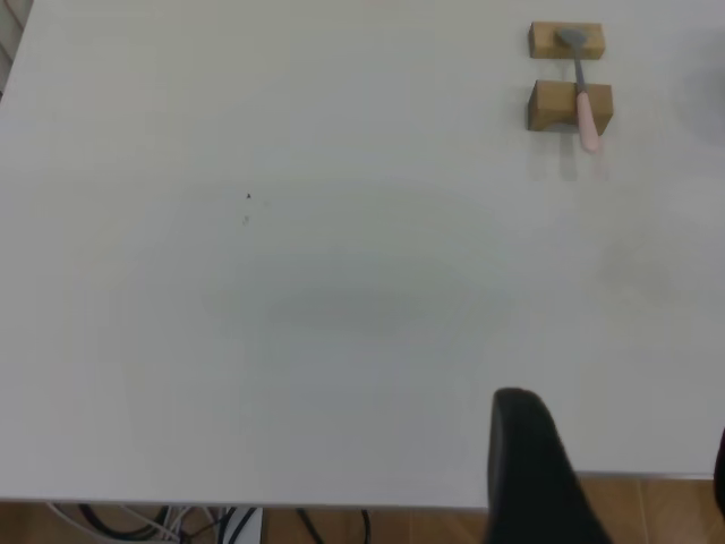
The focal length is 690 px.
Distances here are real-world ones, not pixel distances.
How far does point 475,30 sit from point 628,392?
34.9 centimetres

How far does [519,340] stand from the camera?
0.49m

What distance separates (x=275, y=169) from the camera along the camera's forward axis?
21.95 inches

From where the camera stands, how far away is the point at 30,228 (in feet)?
1.75

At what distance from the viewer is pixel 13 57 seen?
643 millimetres

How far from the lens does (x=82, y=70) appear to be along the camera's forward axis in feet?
1.98

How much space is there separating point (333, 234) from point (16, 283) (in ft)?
0.77

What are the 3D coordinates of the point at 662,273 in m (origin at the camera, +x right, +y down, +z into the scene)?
(0.214, -0.005, 0.512)

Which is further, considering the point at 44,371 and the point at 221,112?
the point at 221,112

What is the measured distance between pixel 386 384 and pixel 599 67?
0.34 meters

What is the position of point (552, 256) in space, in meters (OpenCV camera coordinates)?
(0.136, -0.017, 0.520)

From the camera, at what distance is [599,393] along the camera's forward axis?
1.542 feet

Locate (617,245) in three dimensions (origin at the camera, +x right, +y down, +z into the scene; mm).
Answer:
(186, -26, 524)

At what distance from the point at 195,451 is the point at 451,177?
0.925 ft

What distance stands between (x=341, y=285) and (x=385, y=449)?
12.5 cm

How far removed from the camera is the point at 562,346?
48.6 centimetres

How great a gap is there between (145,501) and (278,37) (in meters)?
0.41

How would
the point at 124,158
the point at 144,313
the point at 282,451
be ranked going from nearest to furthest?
the point at 282,451 < the point at 144,313 < the point at 124,158

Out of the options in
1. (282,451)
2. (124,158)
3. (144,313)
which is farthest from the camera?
(124,158)

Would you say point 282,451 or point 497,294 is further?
point 497,294

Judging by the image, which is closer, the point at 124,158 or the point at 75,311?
the point at 75,311

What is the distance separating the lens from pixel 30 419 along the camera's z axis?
46.2 cm

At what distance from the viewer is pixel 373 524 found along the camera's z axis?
1286 millimetres
